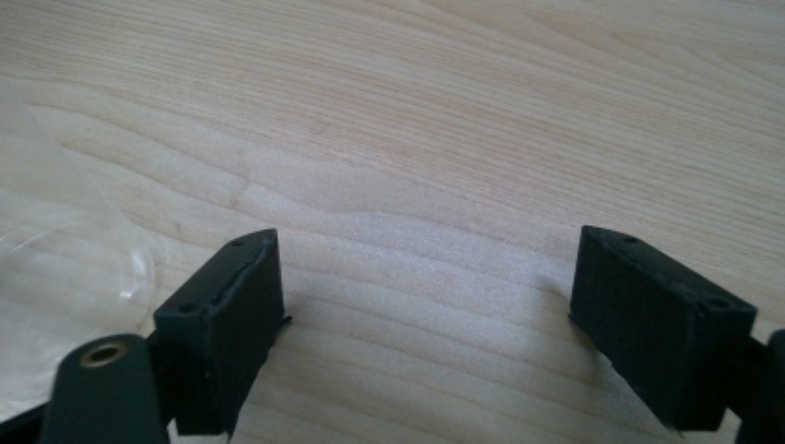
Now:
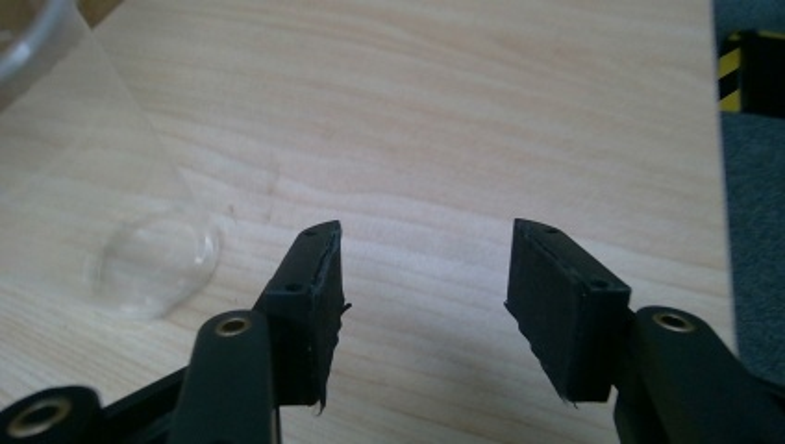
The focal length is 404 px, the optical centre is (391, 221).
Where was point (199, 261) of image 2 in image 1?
[122, 304]
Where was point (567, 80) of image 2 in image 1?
[631, 72]
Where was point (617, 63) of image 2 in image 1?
[692, 54]
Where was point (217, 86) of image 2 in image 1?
[174, 57]
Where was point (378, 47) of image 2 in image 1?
[387, 19]
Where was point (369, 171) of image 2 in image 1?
[373, 180]
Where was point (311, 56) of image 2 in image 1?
[301, 26]
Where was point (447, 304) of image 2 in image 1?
[485, 385]
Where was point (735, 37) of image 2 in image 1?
hidden
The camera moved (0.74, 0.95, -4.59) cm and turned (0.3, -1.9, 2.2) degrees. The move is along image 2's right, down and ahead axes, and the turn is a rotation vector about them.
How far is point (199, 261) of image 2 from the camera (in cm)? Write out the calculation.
In image 1: (122, 304)
Lens distortion: small
Without the rotation = (122, 304) rotated by (-0.3, 1.9, -2.2) degrees = (144, 314)
Parallax in x = 144 - 199 = -55 px
Pixels from centre = 144 - 391 = -247 px
Depth = (focal length × move right - pixels from centre × move ahead) / parallax = (404 × 0.74 - (-247) × (-4.59)) / (-55) = (298.96 - 1133.73) / (-55) = -834.77 / (-55) = 15.2 cm
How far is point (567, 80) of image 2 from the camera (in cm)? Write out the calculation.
In image 1: (631, 72)
Lens distortion: small
Without the rotation = (631, 72) rotated by (-0.3, 1.9, -2.2) degrees = (643, 62)
Parallax in x = 643 - 567 = 76 px
Pixels from centre = 643 - 391 = 252 px
Depth = (focal length × move right - pixels from centre × move ahead) / parallax = (404 × 0.74 - 252 × (-4.59)) / 76 = (298.96 - (-1156.68)) / 76 = 1455.64 / 76 = 19.2 cm
